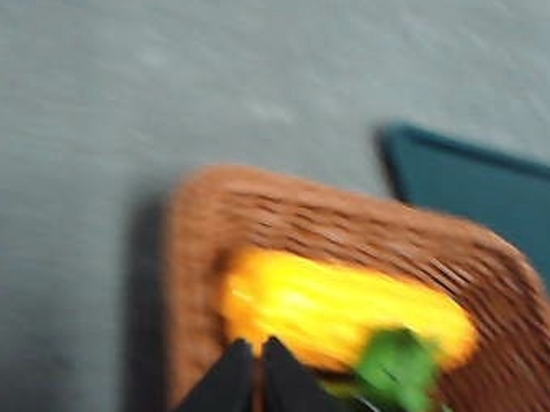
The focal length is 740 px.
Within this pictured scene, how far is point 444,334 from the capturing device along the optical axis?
338 millimetres

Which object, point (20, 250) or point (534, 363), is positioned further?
point (534, 363)

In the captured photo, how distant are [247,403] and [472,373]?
291 millimetres

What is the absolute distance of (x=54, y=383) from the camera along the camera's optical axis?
0.960 ft

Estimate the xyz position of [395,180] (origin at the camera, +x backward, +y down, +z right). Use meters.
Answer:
(-0.478, -0.016, 0.077)

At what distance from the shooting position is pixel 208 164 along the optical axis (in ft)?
1.336

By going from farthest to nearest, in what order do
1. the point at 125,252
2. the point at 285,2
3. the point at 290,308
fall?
the point at 285,2, the point at 125,252, the point at 290,308

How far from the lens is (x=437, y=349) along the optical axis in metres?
0.333

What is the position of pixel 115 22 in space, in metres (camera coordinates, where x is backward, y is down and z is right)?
(-0.442, -0.111, -0.096)

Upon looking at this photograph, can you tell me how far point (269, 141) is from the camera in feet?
1.455

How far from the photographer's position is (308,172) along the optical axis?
44.4 centimetres

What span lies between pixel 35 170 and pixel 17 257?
50 millimetres

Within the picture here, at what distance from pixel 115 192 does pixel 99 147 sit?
0.092ft

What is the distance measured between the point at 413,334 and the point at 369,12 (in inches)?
13.97

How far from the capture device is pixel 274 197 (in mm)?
324

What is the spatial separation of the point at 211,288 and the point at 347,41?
317mm

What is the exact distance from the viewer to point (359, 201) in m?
0.344

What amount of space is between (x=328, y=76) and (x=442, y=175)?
105 mm

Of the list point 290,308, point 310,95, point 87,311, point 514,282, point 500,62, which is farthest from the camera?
point 500,62

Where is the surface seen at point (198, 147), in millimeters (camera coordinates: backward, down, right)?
(-411, -32, -42)

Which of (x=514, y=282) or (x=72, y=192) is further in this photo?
(x=514, y=282)

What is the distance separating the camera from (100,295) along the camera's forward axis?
326 mm

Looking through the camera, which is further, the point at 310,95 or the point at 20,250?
the point at 310,95
